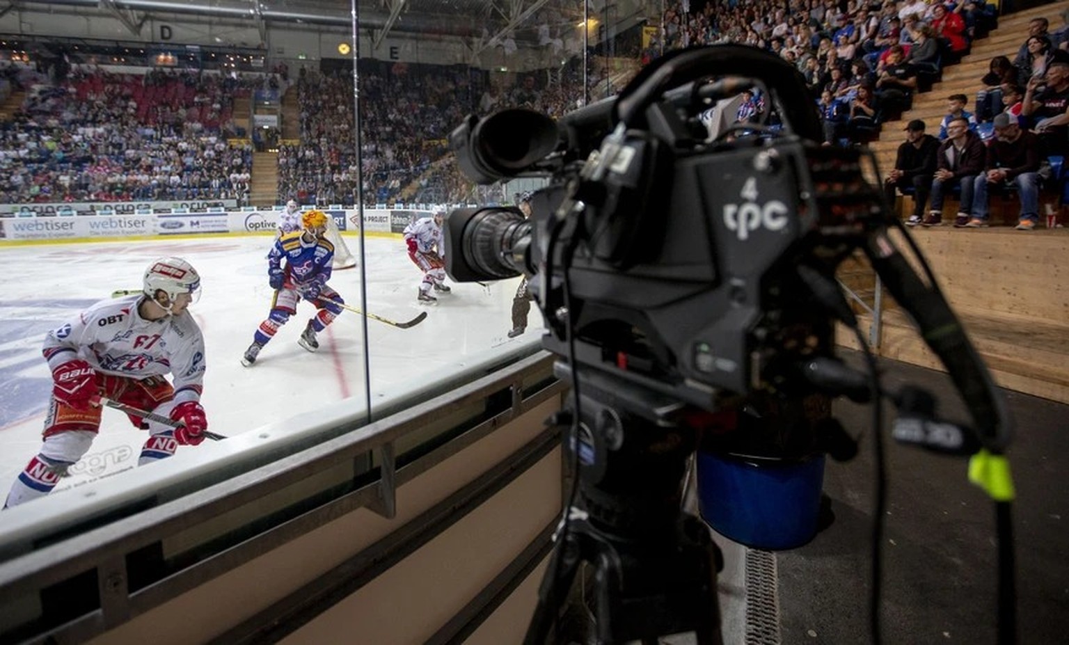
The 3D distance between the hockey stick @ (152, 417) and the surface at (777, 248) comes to 3.26 m.
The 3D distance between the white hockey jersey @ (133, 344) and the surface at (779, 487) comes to 2.99 m.
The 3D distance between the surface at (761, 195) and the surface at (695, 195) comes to 0.10 m.
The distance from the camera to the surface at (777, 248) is 1.07 m.
